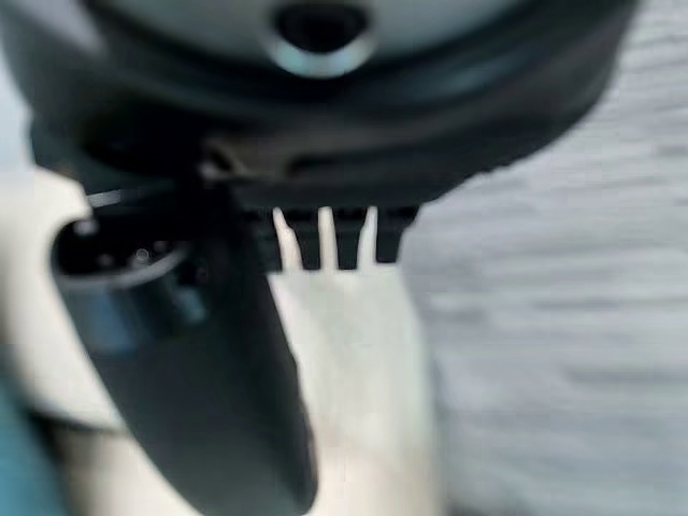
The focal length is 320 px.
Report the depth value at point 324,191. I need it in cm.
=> 6.9 cm.
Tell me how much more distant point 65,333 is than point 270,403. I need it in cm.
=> 21.2 cm.
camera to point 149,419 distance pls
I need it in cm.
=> 6.6 cm.
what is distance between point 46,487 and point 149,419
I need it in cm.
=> 33.4 cm.
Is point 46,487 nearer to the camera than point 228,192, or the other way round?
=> Point 228,192.
